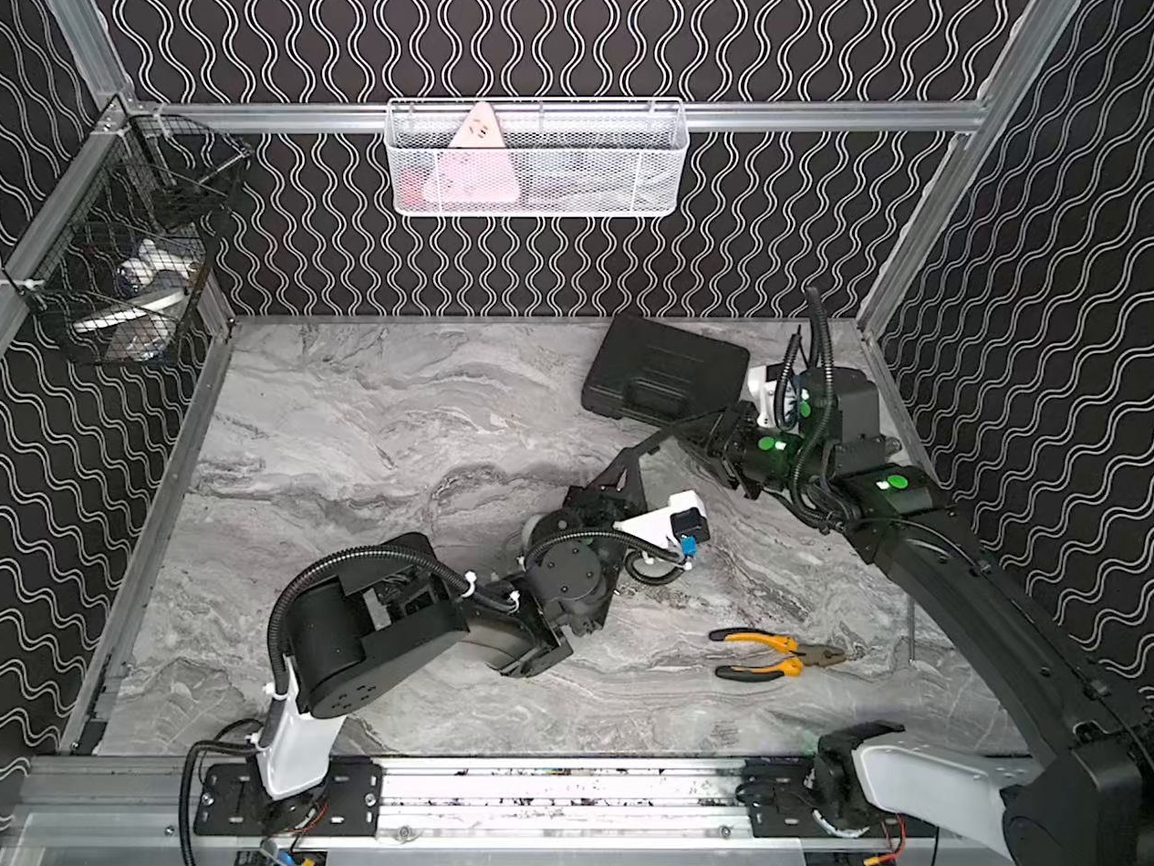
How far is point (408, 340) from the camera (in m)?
1.203
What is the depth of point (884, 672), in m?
0.852
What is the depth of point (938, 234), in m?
1.082
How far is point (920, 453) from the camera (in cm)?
111.4
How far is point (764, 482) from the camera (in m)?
0.692
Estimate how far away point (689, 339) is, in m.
1.149
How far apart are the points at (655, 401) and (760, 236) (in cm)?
34.3
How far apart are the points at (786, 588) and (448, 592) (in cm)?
58.2
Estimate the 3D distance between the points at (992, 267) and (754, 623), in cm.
59.9
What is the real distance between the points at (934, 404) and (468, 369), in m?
0.758
